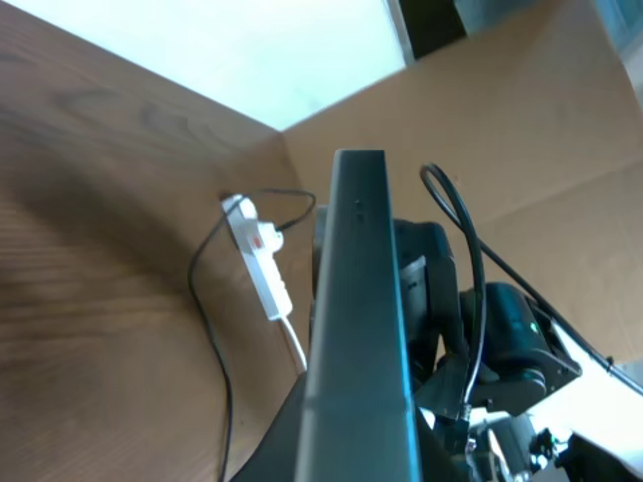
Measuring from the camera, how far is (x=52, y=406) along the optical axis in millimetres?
347

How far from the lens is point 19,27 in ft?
1.542

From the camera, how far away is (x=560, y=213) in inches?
35.62

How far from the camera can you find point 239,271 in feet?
2.223

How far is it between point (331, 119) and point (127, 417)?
0.852m

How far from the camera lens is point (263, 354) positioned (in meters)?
0.646

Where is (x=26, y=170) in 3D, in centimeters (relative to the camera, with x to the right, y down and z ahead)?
(-26.0, -6.2, 40.8)

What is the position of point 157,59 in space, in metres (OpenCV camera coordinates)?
(-0.237, -0.264, 0.655)

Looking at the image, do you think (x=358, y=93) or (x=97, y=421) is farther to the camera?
(x=358, y=93)

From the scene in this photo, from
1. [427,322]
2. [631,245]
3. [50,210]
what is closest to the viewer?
[427,322]

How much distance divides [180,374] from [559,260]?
31.57 inches

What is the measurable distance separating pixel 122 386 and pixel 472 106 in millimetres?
882

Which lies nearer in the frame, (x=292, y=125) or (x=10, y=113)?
(x=10, y=113)

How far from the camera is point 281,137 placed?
1140mm

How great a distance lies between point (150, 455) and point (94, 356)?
0.339 feet

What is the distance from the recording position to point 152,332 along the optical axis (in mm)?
467

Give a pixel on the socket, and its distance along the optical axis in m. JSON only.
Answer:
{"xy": [263, 261], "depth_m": 0.706}

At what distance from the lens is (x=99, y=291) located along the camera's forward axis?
1.406 feet

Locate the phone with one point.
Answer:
(359,322)
